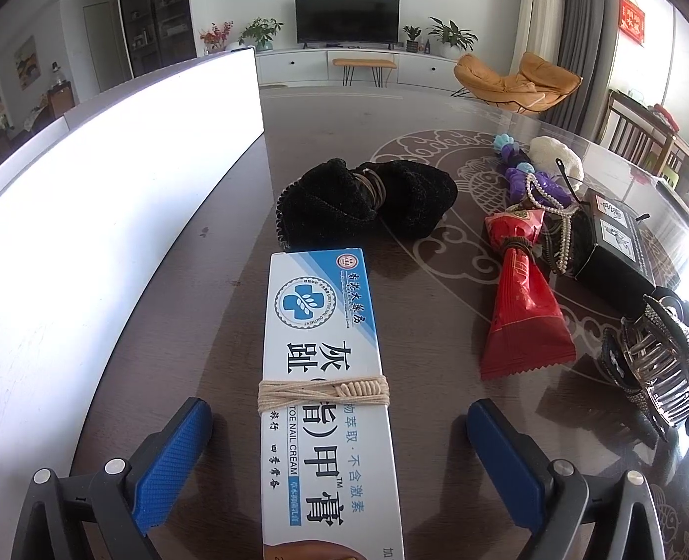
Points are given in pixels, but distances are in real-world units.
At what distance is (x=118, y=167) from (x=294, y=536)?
6.02 inches

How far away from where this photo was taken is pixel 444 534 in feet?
0.231

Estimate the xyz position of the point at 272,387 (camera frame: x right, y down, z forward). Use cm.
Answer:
(-2.1, 3.1, 8.2)

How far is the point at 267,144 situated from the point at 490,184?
0.197 m

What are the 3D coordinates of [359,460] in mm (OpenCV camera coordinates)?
(4, 47, 70)

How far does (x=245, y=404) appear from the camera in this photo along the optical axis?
102 millimetres

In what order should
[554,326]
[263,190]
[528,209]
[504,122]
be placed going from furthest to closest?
[504,122] → [263,190] → [528,209] → [554,326]

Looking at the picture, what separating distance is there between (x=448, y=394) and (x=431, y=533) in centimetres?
5.3

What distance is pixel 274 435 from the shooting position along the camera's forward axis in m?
0.074

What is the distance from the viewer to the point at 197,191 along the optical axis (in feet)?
0.589

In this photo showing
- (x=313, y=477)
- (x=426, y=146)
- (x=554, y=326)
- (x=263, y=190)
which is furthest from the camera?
(x=426, y=146)

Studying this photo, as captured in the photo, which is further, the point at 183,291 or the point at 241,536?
the point at 183,291

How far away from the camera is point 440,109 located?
0.361m

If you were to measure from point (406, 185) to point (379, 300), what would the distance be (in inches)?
2.32

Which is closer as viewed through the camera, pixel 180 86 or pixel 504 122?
pixel 180 86

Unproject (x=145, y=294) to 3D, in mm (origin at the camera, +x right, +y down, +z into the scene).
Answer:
(-106, 5, 137)

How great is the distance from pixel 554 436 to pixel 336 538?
0.315 ft

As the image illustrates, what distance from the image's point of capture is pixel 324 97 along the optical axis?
37.7cm

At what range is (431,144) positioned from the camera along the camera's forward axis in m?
0.263

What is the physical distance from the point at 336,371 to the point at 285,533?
4.9cm

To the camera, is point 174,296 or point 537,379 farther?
point 174,296

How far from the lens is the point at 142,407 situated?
0.097 metres

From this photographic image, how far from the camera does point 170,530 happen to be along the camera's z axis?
66mm
